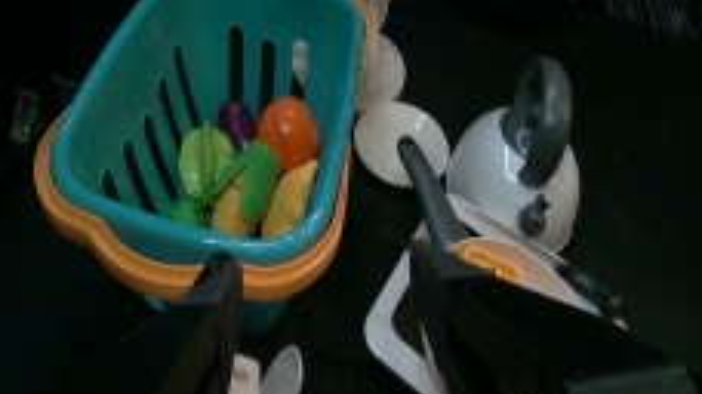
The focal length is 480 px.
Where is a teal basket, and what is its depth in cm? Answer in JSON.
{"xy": [207, 32], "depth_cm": 42.6}
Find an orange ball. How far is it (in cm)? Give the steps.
Pixel: (287, 127)
Endpoints: (266, 143), (313, 120)
Size in pixels = √((313 − 266)² + (143 − 120)²) = 52 px
Actual size ≈ 4.3 cm
Depth = focal length × actual size / size in pixels = 480 × 4.3 / 52 = 39.7 cm
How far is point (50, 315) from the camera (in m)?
0.361
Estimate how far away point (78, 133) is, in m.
0.284
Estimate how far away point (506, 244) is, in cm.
34.5
